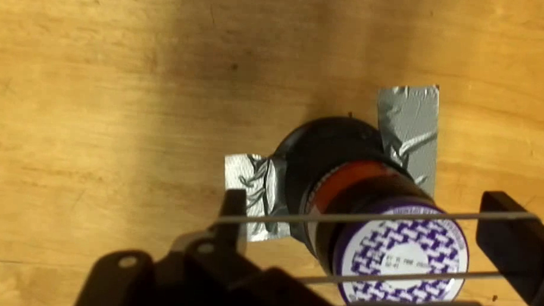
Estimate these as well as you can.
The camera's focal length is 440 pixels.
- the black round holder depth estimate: 11.9 inches
